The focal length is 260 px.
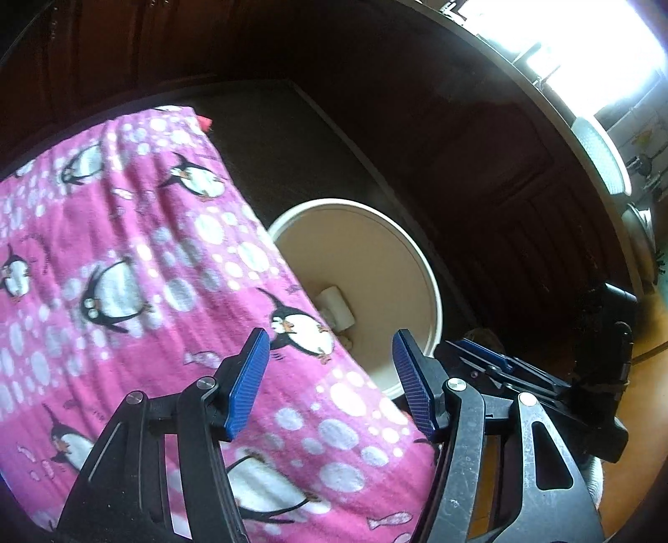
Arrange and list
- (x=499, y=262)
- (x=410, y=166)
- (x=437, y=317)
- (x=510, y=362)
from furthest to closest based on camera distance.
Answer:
(x=410, y=166), (x=499, y=262), (x=437, y=317), (x=510, y=362)

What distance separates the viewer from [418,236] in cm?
106.8

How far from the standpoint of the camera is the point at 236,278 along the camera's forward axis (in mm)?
157

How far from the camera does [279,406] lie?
128 millimetres

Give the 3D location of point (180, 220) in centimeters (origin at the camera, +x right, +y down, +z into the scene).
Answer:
(-10.4, -3.7, 15.5)

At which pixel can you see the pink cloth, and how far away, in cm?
[137,258], 13.5 cm

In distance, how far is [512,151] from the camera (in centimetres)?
60.7

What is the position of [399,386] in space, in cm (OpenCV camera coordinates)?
(8.3, 13.6, 28.2)

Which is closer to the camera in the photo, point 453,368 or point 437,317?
point 453,368

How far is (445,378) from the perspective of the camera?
0.078 metres

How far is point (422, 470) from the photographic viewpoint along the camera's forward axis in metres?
0.118

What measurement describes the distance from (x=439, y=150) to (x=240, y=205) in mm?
883

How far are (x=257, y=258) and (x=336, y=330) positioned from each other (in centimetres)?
37.7

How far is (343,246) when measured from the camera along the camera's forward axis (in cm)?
42.9

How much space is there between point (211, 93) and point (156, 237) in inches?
49.15

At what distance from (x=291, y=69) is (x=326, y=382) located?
58.95 inches

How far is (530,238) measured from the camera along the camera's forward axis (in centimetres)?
68.7

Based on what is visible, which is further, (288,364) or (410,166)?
(410,166)
